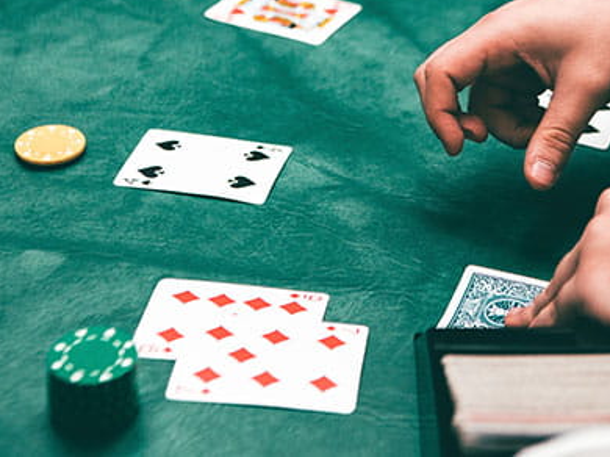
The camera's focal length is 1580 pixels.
Straight-line distance, the white playing card at 216,313 to the card with black spade pip at 204,166: 5.3 inches.
Lengthwise, the playing card at 277,368 comes in at around 3.5 inches.
Between the card with black spade pip at 204,166 and the playing card at 277,368, the one that comes first in depth is the playing card.
The estimate for the length of the card with black spade pip at 204,166 is 3.4 inches.
Relative to the camera, the white playing card at 216,313 sits at a depth of 30.3 inches.
The longest visible dimension of the white playing card at 216,313 is 3.7 inches.
